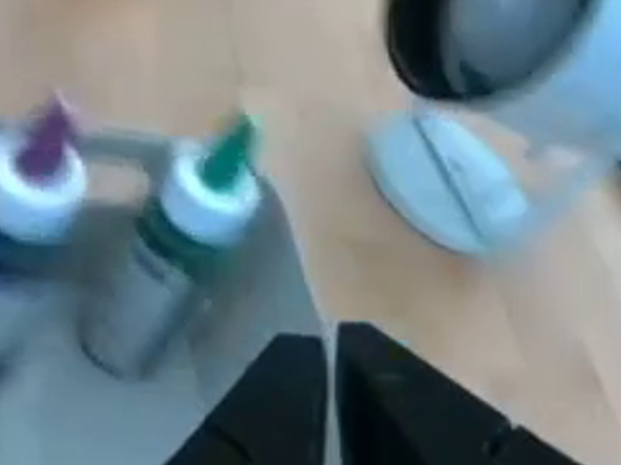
Q1. How far should the jaws open to grab the green-tipped bottle?
A1. Approx. 28 mm

